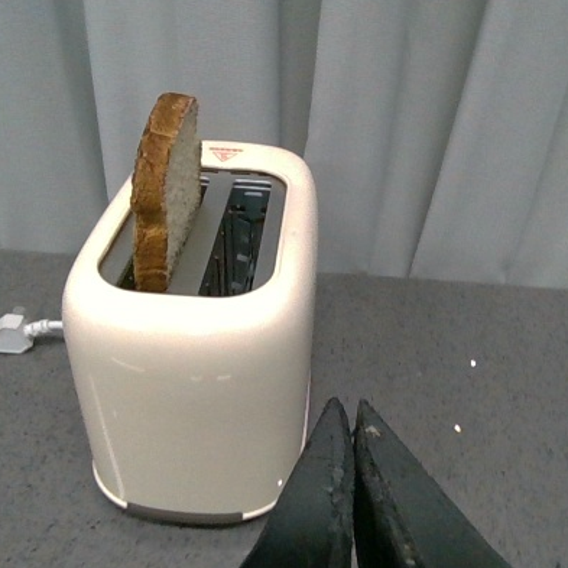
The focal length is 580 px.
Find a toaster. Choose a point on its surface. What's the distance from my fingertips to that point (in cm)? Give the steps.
Where the fingertips would meet: at (345, 421), depth ≈ 10.2 cm
Toaster: at (192, 373), depth ≈ 27.2 cm
Forward = object depth - fingertip depth = 27.2 - 10.2 = 17.0 cm
Right of the fingertips ≈ -5.4 cm
Down from the fingertips ≈ 0.8 cm
Straight-line distance = √(forward² + right² + down²) = √(17.0² + (-5.4)² + 0.8²) = 17.9 cm
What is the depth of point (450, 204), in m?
0.532
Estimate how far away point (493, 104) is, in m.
0.470
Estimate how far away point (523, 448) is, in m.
0.421
